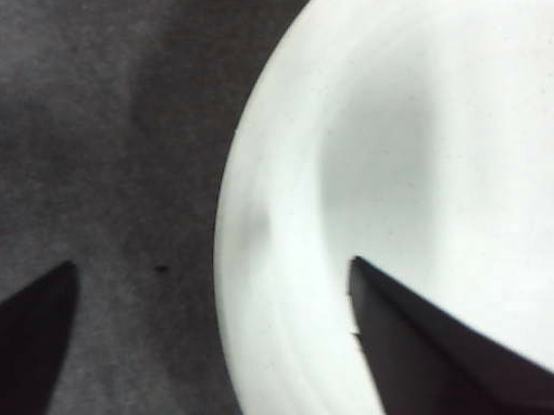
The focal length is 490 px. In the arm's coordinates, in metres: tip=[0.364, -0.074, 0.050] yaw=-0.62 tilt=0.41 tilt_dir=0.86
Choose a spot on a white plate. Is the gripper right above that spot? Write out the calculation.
White plate: pixel (393, 143)
Spot straight below the gripper: (217, 271)
Gap right in the image ≈ 0.054 m
Gap up in the image ≈ 0.034 m
Image right, in the arm's axes = (cos(yaw), sin(yaw)) = (cos(-0.62), sin(-0.62)) = (0.814, -0.581)
Image up, in the arm's axes = (-sin(yaw), cos(yaw)) = (0.581, 0.814)
Move = gap right × image right + gap up × image up = 0.054 × (0.814, -0.581) + 0.034 × (0.581, 0.814) = (0.064, -0.004) m
Goal = tip + move = (0.364, -0.074) + (0.064, -0.004) = (0.428, -0.078) m
Distance to move = √(0.064² + (-0.004)²) = 0.064 m
Lined up (within 0.02 m)? 0.064 ≥ 0.02, so no
